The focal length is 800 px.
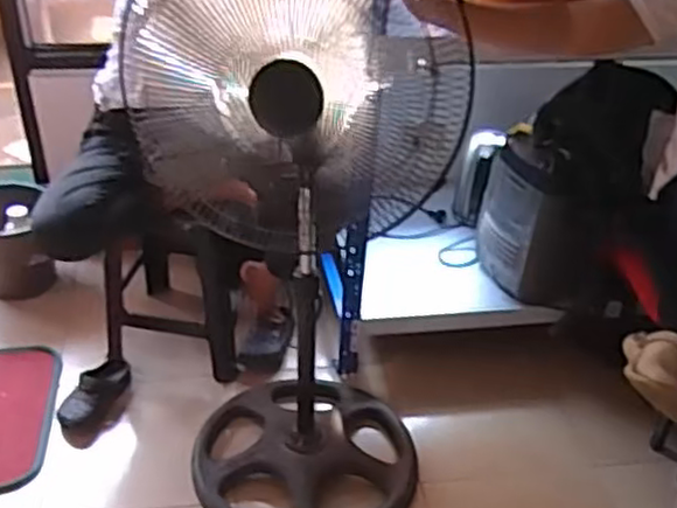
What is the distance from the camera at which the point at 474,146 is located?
7.120 ft

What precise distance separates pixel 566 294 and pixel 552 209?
246mm

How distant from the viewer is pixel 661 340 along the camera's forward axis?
1.268m

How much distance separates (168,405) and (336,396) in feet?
1.321

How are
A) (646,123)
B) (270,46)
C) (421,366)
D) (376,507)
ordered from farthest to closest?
(421,366), (646,123), (376,507), (270,46)

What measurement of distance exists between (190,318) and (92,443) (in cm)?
53.1

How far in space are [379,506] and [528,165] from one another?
80.8 cm

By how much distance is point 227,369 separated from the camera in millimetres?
1906

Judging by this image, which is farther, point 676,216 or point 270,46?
point 676,216

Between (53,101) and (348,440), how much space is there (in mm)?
1164

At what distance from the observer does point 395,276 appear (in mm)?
2053

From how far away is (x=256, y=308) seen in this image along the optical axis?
196.0cm

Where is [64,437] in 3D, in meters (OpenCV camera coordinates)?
(-0.605, 0.409, 1.715)

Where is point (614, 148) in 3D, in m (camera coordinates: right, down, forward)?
(0.596, -0.218, 1.767)

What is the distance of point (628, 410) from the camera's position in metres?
1.836

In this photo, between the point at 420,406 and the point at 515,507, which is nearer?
the point at 515,507

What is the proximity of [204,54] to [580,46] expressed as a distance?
783mm

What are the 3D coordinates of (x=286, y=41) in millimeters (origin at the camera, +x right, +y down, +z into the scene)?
(-70, -278, 1103)

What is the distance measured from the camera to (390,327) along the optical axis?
1.971m

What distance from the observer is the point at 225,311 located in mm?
1855

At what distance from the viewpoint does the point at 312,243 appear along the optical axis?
1.360 metres

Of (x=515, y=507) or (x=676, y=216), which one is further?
(x=515, y=507)

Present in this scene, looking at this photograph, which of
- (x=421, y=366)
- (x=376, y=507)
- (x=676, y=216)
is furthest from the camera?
(x=421, y=366)
